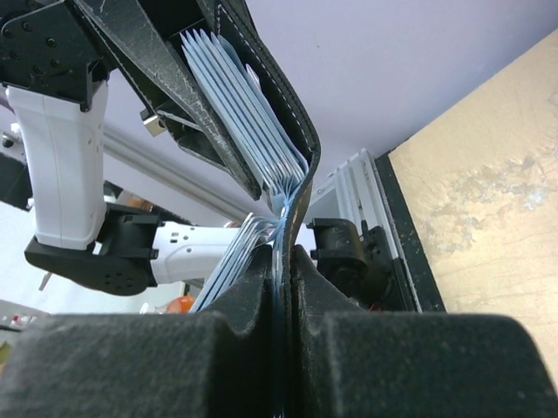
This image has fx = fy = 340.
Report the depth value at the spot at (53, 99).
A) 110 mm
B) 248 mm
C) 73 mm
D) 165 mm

B) 248 mm

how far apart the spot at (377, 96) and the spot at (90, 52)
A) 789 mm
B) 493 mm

B) 493 mm

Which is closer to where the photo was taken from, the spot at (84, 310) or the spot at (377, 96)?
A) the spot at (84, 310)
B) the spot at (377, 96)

B) the spot at (377, 96)

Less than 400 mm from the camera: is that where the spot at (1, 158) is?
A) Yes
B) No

B) No

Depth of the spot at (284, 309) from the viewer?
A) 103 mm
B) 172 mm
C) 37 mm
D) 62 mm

A) 103 mm

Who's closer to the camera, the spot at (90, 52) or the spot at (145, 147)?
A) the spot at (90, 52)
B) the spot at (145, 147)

A) the spot at (90, 52)

